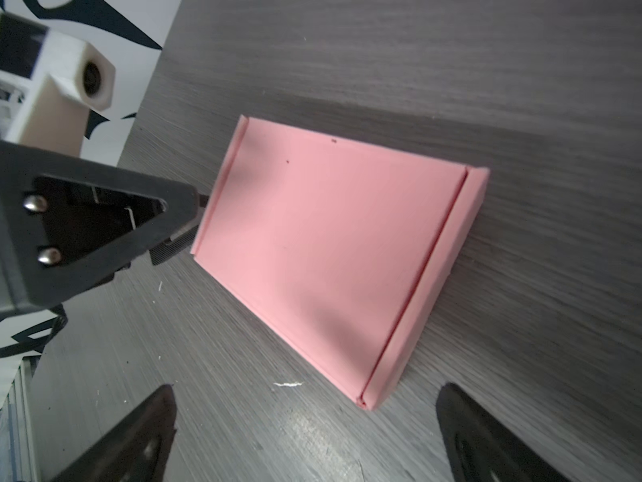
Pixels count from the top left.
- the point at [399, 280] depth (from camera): 0.11 m.
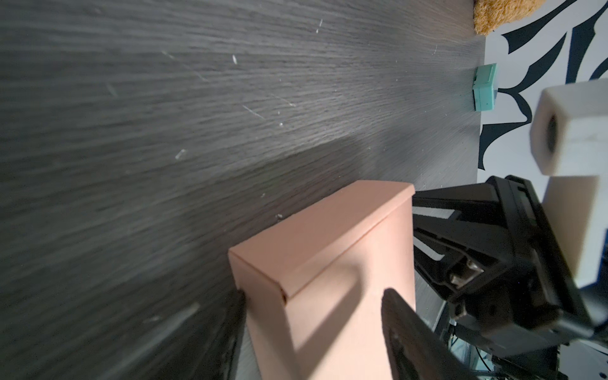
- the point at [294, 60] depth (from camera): 0.11 m.
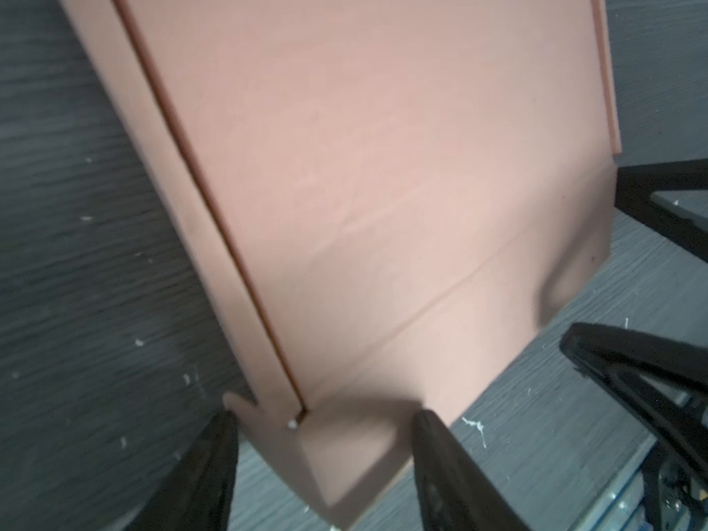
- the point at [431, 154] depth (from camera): 0.08 m.
